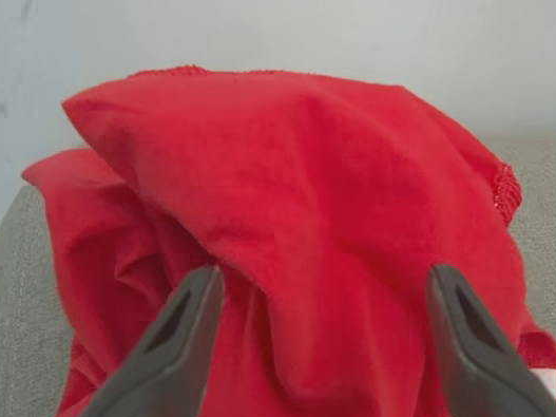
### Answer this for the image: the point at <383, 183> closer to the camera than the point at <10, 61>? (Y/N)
Y

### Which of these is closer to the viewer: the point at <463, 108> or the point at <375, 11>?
The point at <375, 11>

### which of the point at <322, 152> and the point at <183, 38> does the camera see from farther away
The point at <183, 38>

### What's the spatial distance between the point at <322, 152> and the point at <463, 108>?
44.3 cm

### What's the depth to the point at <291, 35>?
45.7 cm

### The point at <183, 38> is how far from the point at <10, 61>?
13.9 cm

